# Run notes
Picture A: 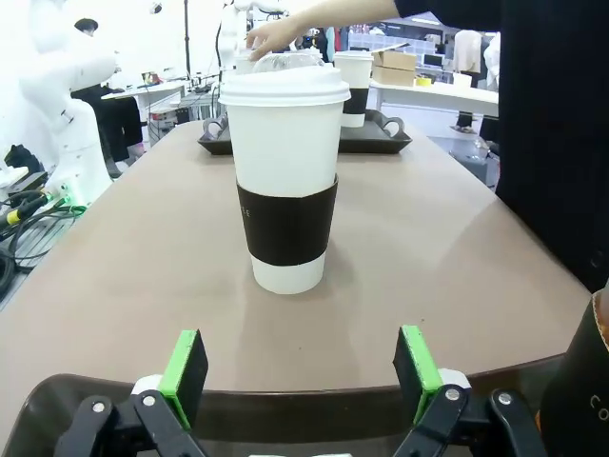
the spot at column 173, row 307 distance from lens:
26 cm.
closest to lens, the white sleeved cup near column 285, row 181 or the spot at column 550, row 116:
The white sleeved cup near column 285, row 181.
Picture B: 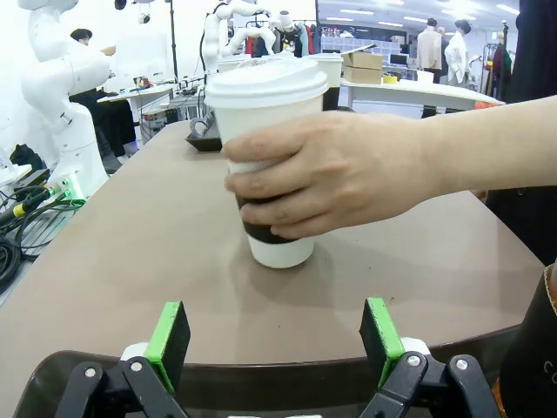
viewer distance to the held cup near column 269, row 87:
19 cm.
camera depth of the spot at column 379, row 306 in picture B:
12 cm.
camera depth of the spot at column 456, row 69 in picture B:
335 cm.
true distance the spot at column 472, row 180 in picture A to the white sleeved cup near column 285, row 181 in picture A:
41 cm.
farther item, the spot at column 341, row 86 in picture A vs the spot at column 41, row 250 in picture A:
The spot at column 41, row 250 in picture A.
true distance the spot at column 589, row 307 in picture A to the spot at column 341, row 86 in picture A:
18 cm.
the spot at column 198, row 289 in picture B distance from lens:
27 cm.
